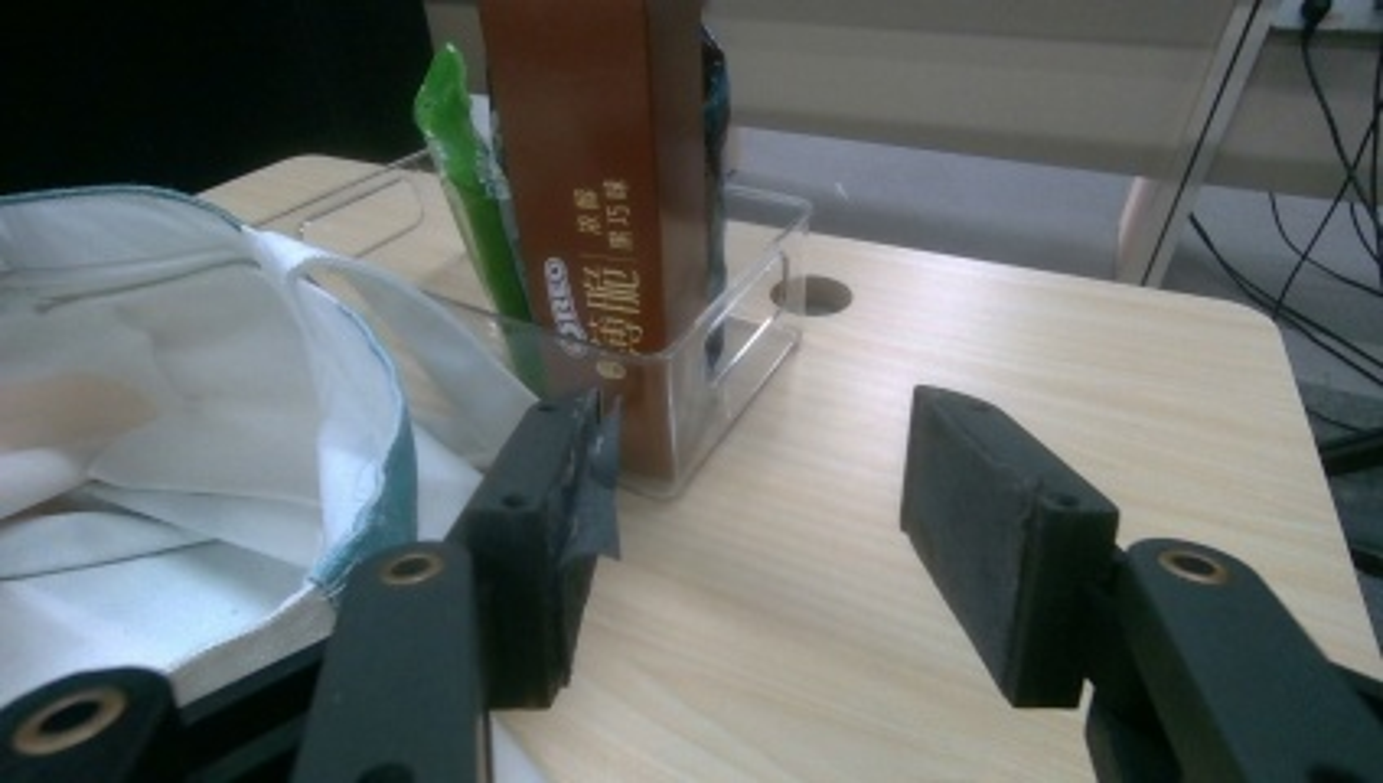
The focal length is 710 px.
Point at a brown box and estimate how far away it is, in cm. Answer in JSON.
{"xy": [592, 57], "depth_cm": 20.6}
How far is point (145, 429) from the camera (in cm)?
31.4
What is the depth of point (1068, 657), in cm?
7.3
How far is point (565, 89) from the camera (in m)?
0.215
